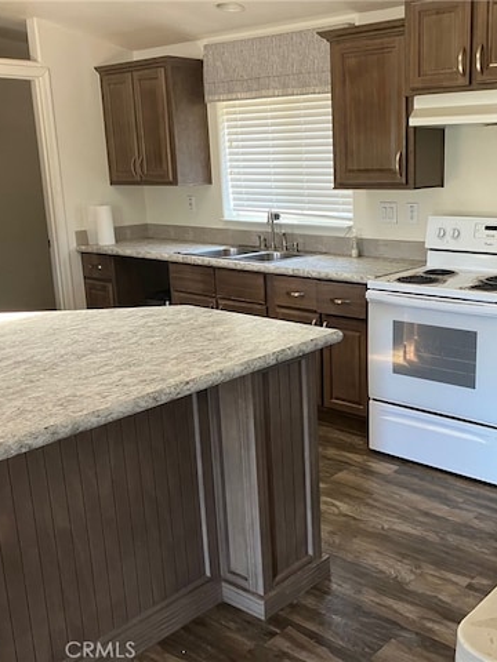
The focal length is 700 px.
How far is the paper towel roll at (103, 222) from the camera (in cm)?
491.4
